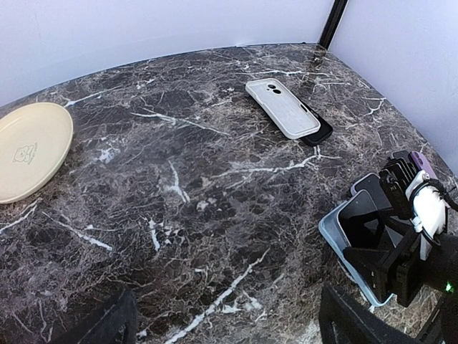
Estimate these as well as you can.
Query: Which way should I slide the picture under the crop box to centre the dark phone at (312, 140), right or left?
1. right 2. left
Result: 2.
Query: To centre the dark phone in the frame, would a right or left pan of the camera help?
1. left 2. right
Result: 2.
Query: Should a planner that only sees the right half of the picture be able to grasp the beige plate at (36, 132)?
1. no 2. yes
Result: 1.
